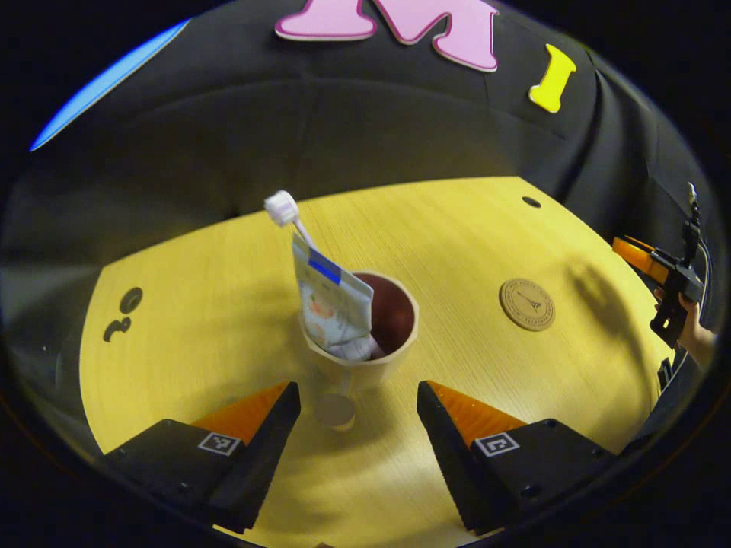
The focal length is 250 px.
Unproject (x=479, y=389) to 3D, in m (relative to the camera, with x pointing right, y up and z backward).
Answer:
(0.109, -0.123, -0.190)

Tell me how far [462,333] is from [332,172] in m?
0.310

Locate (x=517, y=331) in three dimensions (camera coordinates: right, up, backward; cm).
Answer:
(17.6, -7.3, -23.5)

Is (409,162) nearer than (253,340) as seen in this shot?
No

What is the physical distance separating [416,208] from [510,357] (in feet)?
0.979

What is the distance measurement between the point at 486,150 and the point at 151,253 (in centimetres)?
66.3

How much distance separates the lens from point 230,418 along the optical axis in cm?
8.2

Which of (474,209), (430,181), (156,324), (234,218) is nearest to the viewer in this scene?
(156,324)

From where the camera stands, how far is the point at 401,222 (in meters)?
0.363

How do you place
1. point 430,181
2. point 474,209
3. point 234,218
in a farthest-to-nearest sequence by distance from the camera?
point 430,181 → point 474,209 → point 234,218

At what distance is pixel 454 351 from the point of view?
0.219 meters

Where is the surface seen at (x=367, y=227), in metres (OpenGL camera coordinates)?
(0.003, 0.076, -0.349)

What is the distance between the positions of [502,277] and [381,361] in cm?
25.1

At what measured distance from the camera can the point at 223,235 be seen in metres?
0.327

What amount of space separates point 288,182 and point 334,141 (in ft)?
0.316

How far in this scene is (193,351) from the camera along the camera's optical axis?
198 mm

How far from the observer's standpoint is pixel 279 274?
27.9 centimetres

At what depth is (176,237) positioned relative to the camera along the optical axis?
0.320 metres

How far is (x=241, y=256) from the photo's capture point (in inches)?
11.71

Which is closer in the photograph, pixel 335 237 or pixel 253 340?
pixel 253 340

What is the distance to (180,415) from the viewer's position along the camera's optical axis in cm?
14.5

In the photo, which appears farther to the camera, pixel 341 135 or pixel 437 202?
pixel 437 202

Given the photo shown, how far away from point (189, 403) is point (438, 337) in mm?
265
